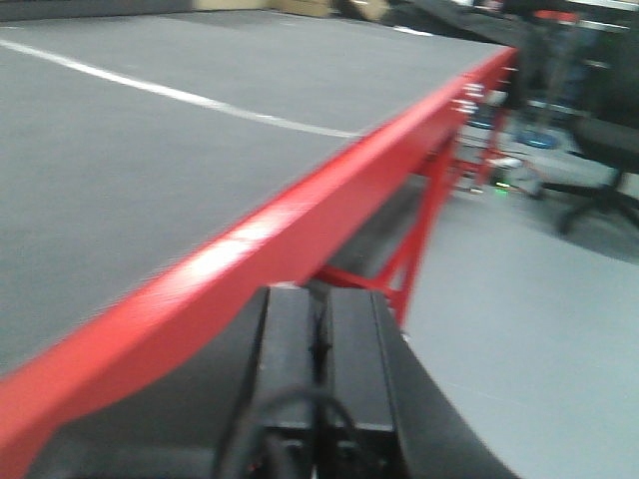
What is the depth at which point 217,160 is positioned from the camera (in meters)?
0.495

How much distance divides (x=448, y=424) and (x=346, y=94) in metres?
0.775

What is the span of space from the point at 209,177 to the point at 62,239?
0.149 m

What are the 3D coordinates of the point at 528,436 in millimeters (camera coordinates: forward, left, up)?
(1568, -699, -694)

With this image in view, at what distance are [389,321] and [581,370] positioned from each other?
2093 millimetres

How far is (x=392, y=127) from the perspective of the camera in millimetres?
681

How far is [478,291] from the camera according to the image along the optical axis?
2.243m

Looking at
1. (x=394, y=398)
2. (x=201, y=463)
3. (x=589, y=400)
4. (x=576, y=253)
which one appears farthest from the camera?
(x=576, y=253)

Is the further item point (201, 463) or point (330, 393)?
point (330, 393)

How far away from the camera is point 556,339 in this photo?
198.7 centimetres

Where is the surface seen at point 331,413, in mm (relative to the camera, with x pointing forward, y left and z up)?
(78, -4, -31)

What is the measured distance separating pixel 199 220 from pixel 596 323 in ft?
7.342

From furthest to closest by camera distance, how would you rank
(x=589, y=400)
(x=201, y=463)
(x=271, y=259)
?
(x=589, y=400) > (x=271, y=259) > (x=201, y=463)

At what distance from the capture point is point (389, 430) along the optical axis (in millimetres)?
74

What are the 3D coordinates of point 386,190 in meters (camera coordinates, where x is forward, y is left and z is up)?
(0.647, -0.105, 0.036)

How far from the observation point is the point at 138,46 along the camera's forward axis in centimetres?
95.8

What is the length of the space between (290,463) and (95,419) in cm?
2.8

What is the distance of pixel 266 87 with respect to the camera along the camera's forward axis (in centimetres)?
79.6

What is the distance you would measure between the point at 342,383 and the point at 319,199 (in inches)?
14.13

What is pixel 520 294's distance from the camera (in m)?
2.261

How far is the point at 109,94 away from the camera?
66.3 centimetres

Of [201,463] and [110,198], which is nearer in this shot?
[201,463]
